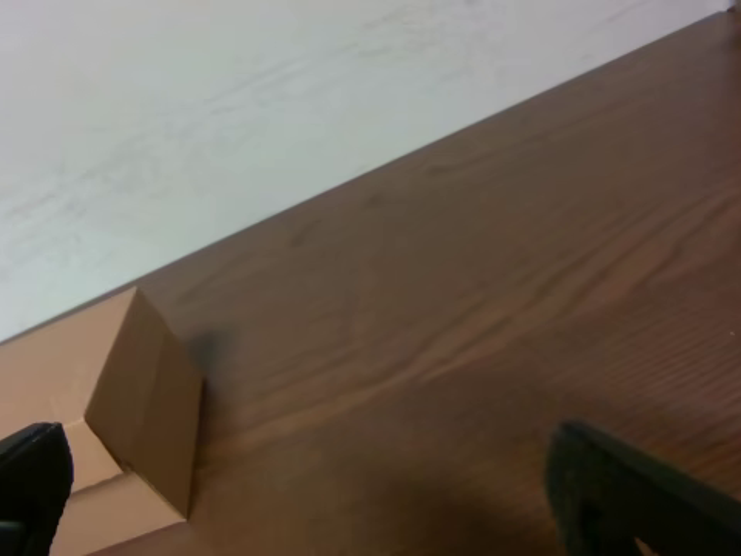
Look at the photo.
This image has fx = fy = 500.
Tell me whether the jaws would still fall short of the box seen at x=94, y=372 once pushed 100 mm along their axis.
A: No B: Yes
B

My fingers vs the box: how far apart, left to right?
A: left 121 mm B: right 121 mm
A

